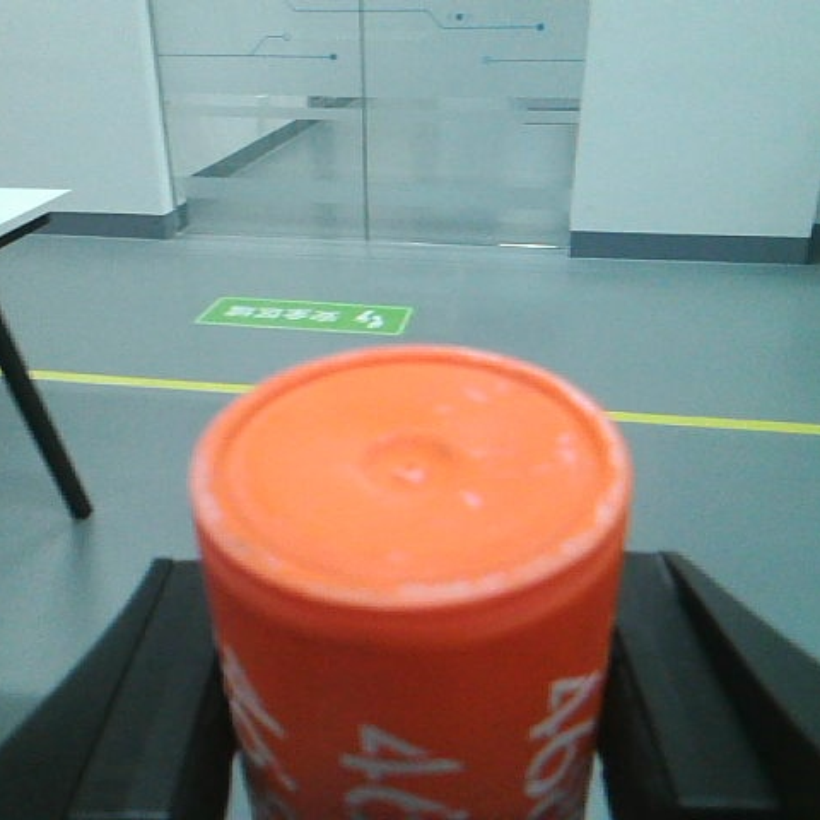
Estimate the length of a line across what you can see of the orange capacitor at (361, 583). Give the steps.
Physical size ≈ 4.0 cm
Edges: (205, 583), (619, 583)
Apparent size = 619 - 205 = 414 px
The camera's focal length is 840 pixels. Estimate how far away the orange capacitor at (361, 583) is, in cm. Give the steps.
Depth = focal length · physical size / apparent size = 840 · 4.0 / 414 = 8.1 cm
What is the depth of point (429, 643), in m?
0.073
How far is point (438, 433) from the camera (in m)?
0.091
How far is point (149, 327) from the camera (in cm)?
289.2
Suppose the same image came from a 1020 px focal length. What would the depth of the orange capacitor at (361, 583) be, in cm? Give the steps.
Depth = focal length · physical size / apparent size = 1020 · 4.0 / 414 = 9.9 cm
